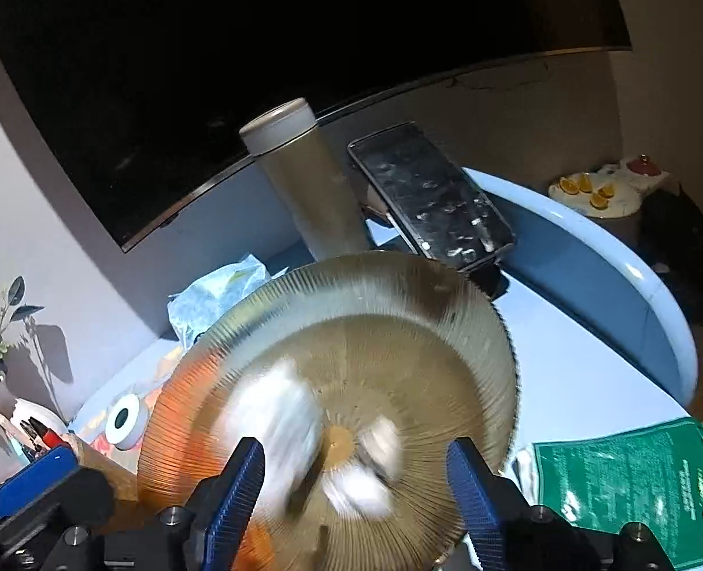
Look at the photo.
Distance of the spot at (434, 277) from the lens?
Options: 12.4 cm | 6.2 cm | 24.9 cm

24.9 cm

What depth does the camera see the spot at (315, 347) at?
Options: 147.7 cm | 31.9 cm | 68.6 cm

31.9 cm

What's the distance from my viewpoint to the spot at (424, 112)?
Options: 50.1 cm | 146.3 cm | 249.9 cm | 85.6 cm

50.1 cm

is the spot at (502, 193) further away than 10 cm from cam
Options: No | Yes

Yes

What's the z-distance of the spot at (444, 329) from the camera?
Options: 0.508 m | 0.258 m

0.258 m

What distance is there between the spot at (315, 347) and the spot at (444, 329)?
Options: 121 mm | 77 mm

121 mm

